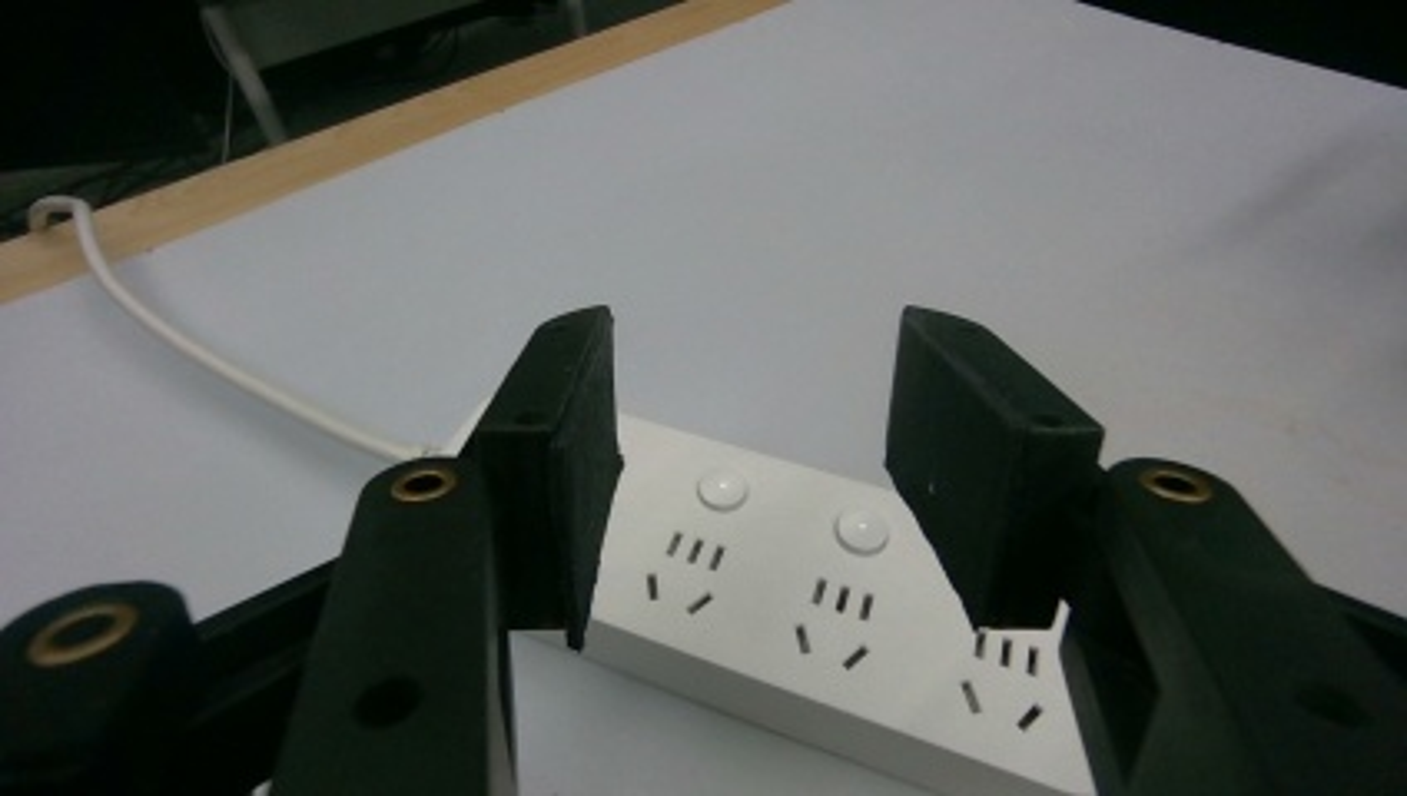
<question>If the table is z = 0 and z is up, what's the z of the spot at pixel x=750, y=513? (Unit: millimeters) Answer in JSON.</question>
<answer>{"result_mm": 30}</answer>
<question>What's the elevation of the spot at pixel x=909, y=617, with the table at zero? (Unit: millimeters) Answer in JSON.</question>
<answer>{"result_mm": 30}</answer>
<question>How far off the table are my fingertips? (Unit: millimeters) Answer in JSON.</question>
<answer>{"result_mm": 126}</answer>
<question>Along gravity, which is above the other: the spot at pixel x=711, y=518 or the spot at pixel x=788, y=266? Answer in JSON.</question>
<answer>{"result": "spot at pixel x=711, y=518"}</answer>
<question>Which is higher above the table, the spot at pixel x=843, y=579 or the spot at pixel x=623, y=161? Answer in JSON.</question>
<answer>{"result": "spot at pixel x=843, y=579"}</answer>
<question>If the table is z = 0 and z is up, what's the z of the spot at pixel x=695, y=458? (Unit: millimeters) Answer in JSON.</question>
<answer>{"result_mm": 30}</answer>
